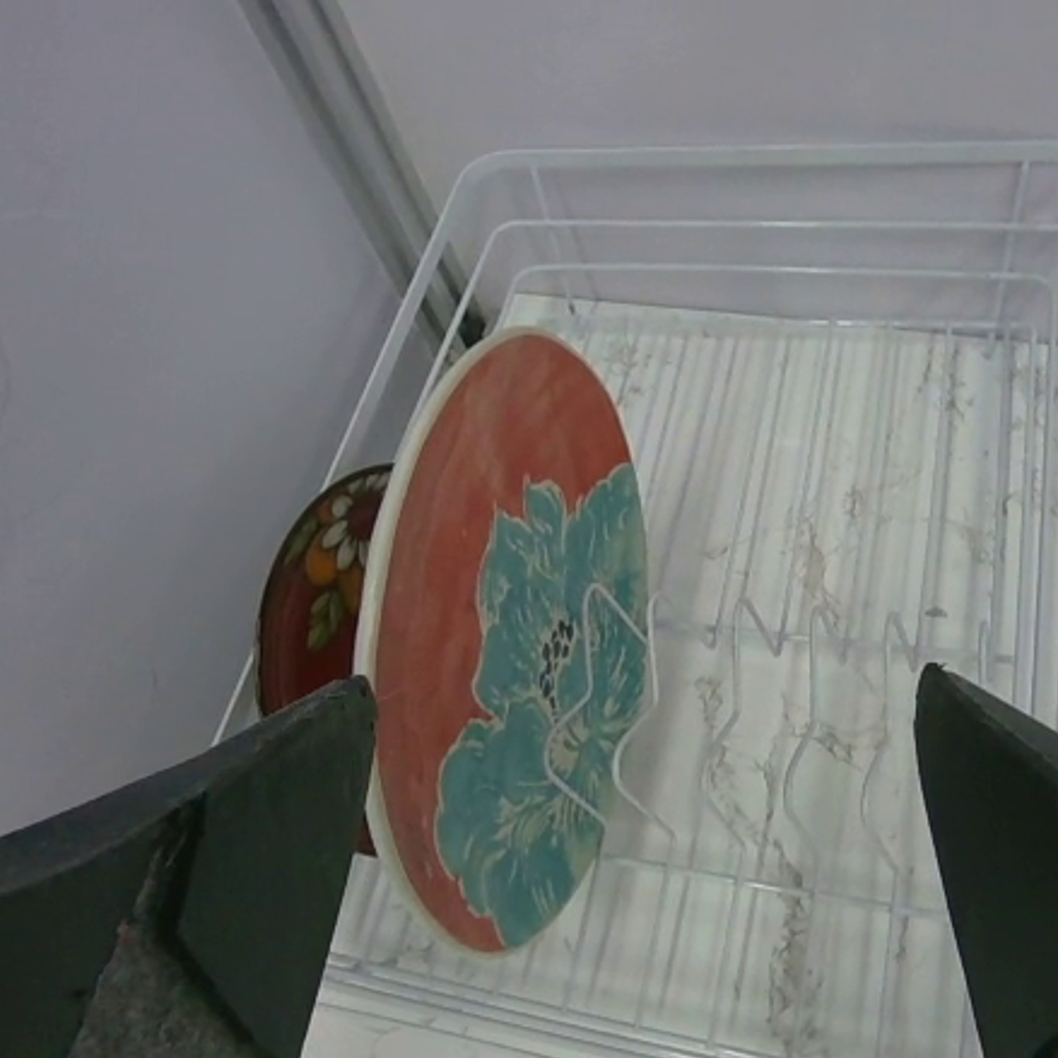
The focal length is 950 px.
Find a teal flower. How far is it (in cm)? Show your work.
Position in the image: (519, 844)
Endpoints: (502, 937), (590, 490)
Apparent size = sqrt((590 - 502)^2 + (937 - 490)^2) = 456 px
Real size: about 17.9 cm
Distance from the camera = focal length * real size / apparent size = 950 * 17.9 / 456 = 37.3 cm
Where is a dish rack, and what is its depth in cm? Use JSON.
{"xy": [844, 343], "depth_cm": 53.5}
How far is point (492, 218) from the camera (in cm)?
54.5
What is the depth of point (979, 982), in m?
0.12
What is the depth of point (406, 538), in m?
0.26
